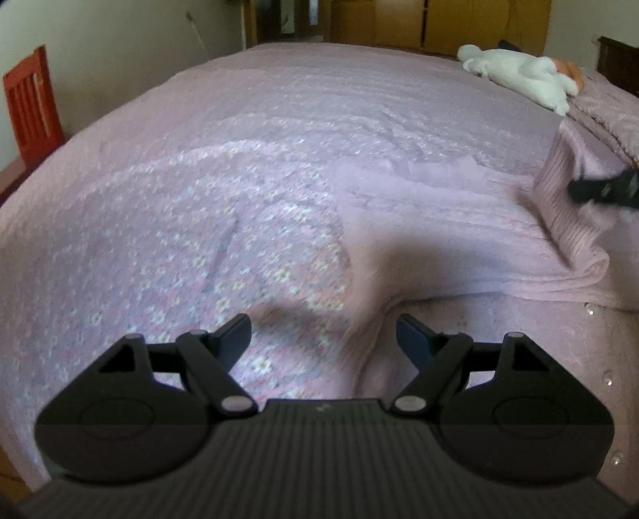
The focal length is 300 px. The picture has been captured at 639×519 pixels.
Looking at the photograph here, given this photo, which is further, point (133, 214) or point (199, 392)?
point (133, 214)

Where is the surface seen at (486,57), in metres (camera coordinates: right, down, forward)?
(0.647, -0.759, 0.882)

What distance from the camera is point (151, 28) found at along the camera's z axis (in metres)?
1.364

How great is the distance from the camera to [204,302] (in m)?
0.194

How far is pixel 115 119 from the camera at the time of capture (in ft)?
1.594

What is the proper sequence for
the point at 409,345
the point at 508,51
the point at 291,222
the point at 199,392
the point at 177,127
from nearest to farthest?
the point at 199,392 < the point at 409,345 < the point at 291,222 < the point at 177,127 < the point at 508,51

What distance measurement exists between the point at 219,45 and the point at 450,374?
3.031m

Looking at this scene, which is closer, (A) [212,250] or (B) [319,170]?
(A) [212,250]

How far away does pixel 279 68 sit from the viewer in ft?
2.303

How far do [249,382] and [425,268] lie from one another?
151 mm

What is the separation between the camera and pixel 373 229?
0.819 ft

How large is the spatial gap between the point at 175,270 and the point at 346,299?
0.436ft

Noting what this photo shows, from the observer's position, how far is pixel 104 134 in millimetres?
432

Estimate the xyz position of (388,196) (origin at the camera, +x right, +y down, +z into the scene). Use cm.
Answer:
(6.3, -4.9, 28.4)

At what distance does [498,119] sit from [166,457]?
2.226ft

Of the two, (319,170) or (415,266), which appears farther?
(319,170)

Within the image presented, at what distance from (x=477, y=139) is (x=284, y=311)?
410 mm

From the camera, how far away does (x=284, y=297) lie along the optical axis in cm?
20.0

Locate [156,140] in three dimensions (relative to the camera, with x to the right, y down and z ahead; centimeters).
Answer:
(-25.5, -16.1, 38.0)

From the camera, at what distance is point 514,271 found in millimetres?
219

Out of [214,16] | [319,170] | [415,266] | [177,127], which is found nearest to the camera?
[415,266]

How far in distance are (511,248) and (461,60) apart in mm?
1385

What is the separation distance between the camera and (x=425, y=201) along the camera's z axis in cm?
28.1
